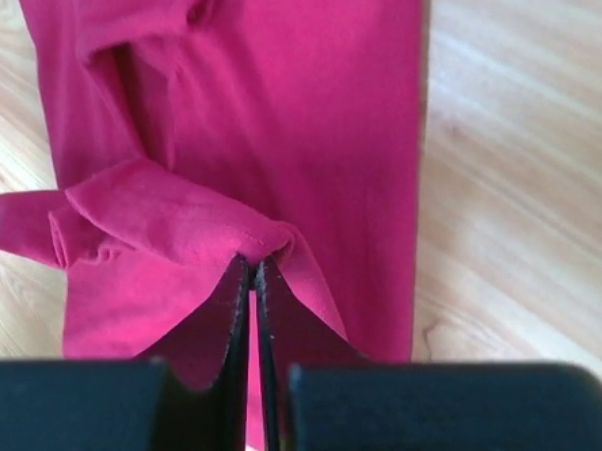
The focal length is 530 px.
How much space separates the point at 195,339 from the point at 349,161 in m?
0.130

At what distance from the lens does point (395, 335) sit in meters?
0.216

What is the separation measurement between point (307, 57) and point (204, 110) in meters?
0.053

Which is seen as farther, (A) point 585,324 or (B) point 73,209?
(B) point 73,209

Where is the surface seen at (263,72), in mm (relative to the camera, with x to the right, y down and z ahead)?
(-15, -62, 209)

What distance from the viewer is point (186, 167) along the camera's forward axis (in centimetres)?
24.0

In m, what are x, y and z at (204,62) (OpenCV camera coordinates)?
(-0.040, -0.068, 0.214)

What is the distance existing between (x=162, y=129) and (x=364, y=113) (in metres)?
0.098

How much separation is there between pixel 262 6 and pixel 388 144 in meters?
0.073

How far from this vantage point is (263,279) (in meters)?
0.123

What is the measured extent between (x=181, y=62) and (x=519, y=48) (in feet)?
0.425

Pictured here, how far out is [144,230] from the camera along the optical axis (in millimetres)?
183

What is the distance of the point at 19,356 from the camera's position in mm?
424

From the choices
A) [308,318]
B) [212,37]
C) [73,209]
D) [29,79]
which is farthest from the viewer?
[29,79]

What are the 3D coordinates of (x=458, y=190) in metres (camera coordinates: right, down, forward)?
(0.056, -0.013, 0.190)

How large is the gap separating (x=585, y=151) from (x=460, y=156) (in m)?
0.038

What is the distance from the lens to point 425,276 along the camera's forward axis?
209 mm

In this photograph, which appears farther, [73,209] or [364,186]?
[73,209]

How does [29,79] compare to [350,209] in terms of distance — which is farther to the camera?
[29,79]

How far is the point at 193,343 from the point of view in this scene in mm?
86

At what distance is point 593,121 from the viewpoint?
16.3cm

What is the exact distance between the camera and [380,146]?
0.197 meters

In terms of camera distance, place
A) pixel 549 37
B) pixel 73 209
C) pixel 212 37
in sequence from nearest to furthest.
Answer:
pixel 549 37 < pixel 212 37 < pixel 73 209
